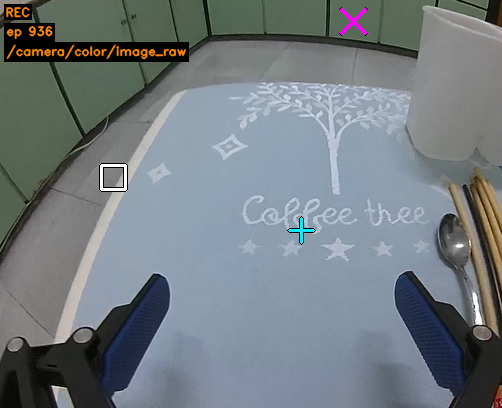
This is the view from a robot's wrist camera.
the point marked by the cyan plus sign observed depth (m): 0.18
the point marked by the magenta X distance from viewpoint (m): 1.51
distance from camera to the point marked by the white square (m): 1.04
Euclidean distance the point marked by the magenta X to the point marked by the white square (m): 1.72
